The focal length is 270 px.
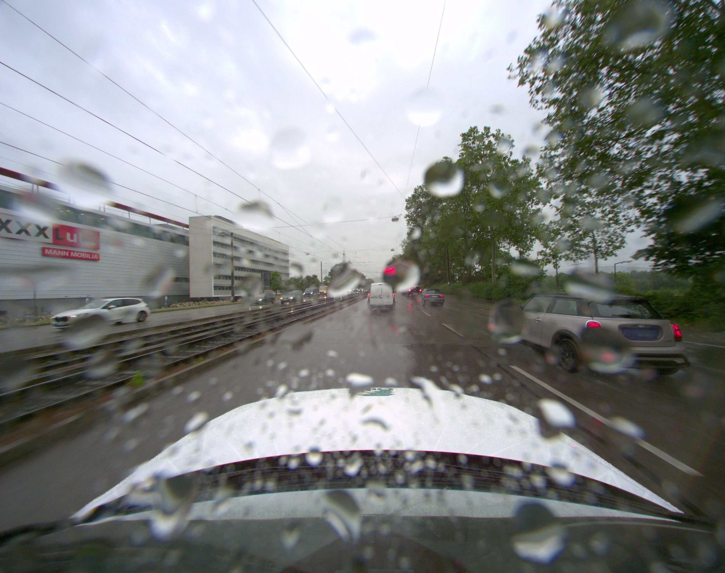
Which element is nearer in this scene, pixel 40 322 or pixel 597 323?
pixel 597 323

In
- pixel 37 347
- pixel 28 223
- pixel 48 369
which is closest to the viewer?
pixel 48 369

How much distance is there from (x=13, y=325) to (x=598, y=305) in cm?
3208

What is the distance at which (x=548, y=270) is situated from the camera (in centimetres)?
1925

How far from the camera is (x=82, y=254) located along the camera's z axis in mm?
63459

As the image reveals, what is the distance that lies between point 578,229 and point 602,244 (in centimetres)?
129

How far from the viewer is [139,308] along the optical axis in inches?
673

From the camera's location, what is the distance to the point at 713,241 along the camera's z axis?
8.09m

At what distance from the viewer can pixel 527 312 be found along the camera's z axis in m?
6.05

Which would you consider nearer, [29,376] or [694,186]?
[29,376]

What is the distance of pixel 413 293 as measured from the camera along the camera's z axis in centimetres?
3285

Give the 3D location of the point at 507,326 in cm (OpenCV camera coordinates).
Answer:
(369, 107, 714)

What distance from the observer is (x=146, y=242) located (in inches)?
3145

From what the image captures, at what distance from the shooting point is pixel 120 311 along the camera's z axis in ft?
52.1

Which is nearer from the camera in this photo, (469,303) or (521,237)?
(469,303)

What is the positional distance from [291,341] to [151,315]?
15686 millimetres

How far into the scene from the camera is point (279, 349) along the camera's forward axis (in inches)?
262

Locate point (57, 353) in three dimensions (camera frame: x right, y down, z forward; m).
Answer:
(-9.92, 2.16, 8.68)

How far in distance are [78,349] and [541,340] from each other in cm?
1390

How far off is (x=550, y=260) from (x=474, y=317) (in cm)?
601

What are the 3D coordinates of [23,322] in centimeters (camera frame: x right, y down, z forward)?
(-2856, 305, 2251)

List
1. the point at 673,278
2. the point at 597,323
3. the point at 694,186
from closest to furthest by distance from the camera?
the point at 597,323, the point at 694,186, the point at 673,278

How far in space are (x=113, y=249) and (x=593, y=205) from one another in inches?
3794
